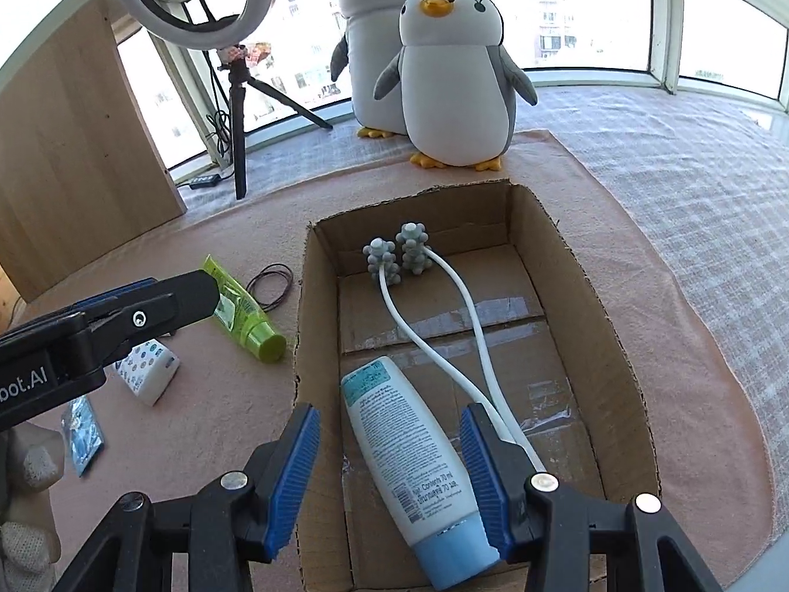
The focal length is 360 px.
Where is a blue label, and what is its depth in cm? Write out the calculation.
Position in the image: (364, 378)
Edges: (344, 395), (384, 367)
Size in pixels = √((384 - 344)² + (395 - 367)²) = 49 px
True size ≈ 3.0 cm
Depth = focal length × true size / size in pixels = 360 × 3.0 / 49 = 22.0 cm
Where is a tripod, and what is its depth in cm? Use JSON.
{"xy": [241, 77], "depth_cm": 38.3}
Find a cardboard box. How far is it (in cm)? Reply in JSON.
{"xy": [566, 378], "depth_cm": 21.8}
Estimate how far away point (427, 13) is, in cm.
24.4
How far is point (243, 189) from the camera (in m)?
0.456
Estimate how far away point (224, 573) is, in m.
0.048
